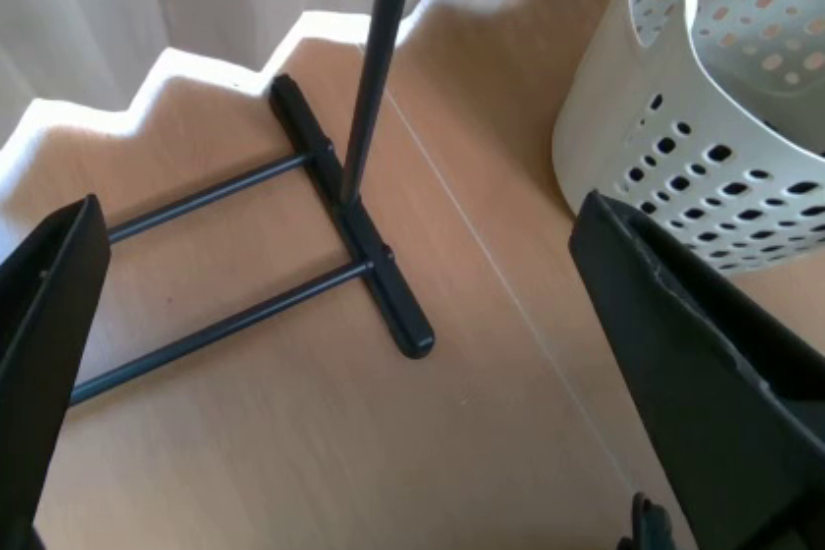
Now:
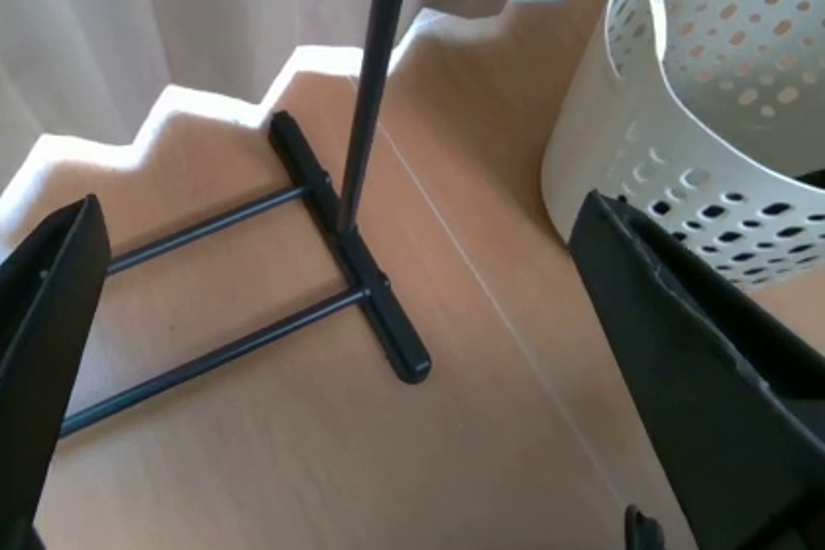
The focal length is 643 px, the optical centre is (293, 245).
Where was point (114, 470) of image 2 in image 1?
[112, 445]
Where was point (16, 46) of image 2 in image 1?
[3, 6]
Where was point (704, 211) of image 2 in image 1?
[725, 188]
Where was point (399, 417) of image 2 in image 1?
[402, 393]
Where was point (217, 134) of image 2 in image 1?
[216, 100]
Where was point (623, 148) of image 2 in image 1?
[642, 118]
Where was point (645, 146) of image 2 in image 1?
[666, 118]
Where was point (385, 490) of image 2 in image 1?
[387, 466]
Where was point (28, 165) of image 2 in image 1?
[20, 132]
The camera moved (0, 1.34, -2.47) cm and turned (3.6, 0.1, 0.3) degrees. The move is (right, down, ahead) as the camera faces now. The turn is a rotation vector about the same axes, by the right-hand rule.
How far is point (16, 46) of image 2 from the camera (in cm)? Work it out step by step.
Same point in image 1: (3, 6)
Lens distortion: small
Without the rotation = (3, 6) rotated by (-3.6, -0.1, -0.3) degrees = (7, 52)
Shift in x = 7 - 16 = -9 px, too small to triangulate
Depth by eye ≈ 69.7 cm
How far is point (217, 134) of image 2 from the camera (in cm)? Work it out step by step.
Same point in image 1: (216, 100)
Lens distortion: small
Without the rotation = (216, 100) rotated by (-3.6, -0.1, -0.3) degrees = (215, 142)
Shift in y = 142 - 134 = 8 px, too small to triangulate
Depth by eye ≈ 92.2 cm
